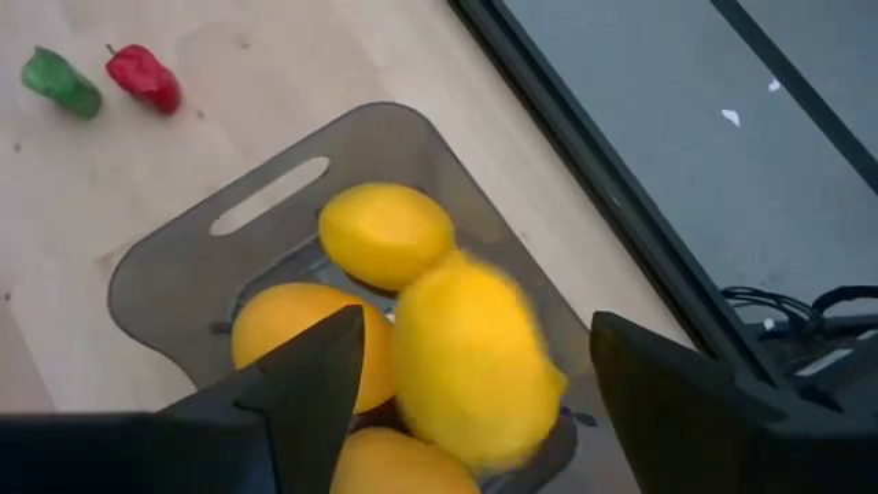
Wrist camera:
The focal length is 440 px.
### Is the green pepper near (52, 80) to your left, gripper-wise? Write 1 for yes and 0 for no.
1

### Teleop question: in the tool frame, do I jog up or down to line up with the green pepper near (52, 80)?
Move up.

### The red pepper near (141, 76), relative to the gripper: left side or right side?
Left for the red pepper near (141, 76).

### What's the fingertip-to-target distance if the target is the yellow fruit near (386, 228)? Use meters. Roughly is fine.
Approximately 0.09 m.

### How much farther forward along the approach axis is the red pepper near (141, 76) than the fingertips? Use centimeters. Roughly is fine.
16 cm or so.

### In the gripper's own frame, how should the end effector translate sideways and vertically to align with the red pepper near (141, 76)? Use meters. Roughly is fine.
Shift 0.17 m to the left and 0.06 m up.

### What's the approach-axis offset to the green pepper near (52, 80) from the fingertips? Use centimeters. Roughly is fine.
15 cm ahead.

